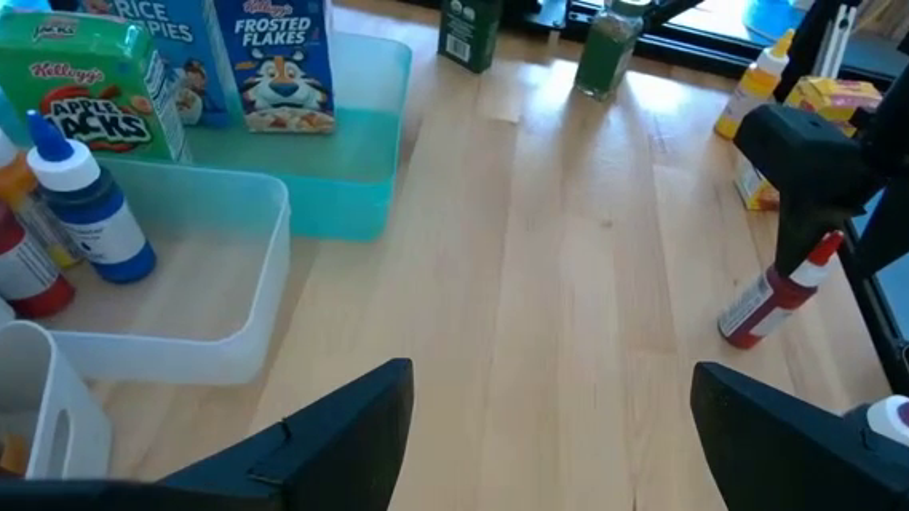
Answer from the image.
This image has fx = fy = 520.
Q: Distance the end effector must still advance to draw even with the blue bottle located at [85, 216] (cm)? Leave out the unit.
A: 19.1
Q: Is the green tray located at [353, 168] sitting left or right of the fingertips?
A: left
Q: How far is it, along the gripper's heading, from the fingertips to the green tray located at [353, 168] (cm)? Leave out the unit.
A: 35.7
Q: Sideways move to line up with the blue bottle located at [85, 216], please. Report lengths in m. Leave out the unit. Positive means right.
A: -0.249
